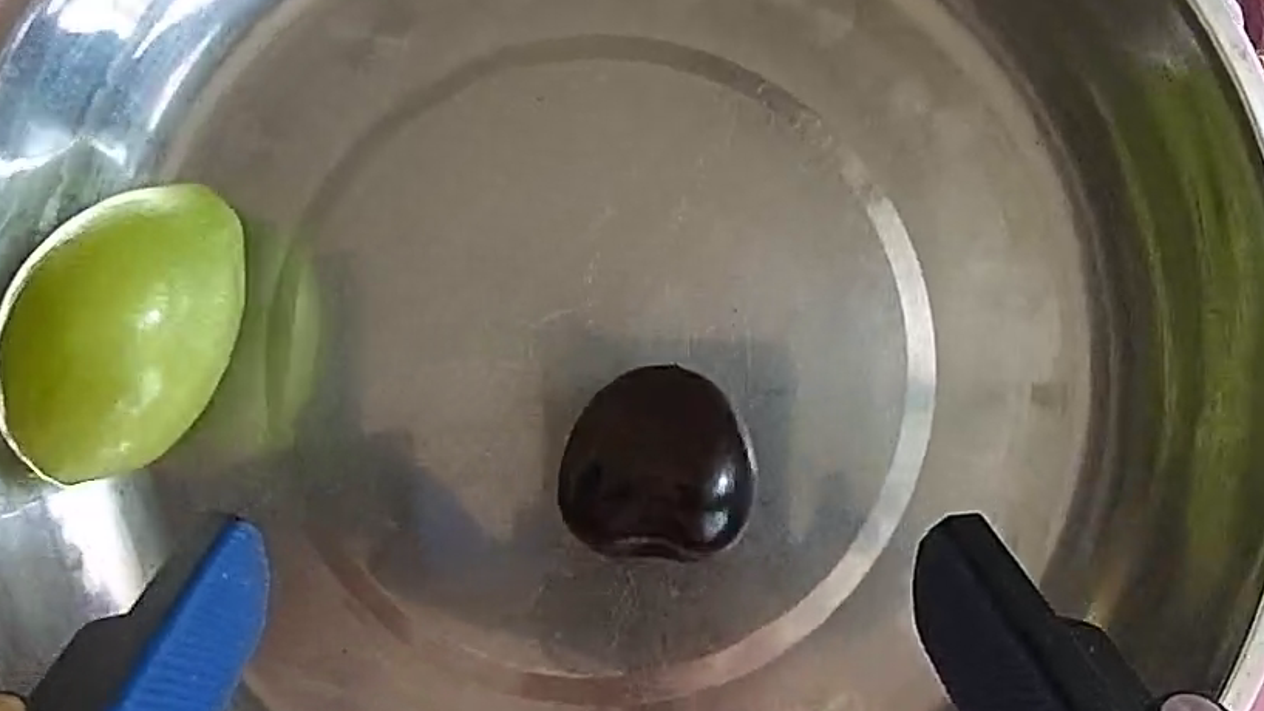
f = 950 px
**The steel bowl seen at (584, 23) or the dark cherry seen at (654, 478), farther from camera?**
the steel bowl

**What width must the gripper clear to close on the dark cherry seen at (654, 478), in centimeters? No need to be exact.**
3 cm

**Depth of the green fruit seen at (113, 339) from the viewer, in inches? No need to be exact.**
5 in

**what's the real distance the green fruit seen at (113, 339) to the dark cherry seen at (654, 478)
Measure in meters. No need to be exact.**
0.08 m

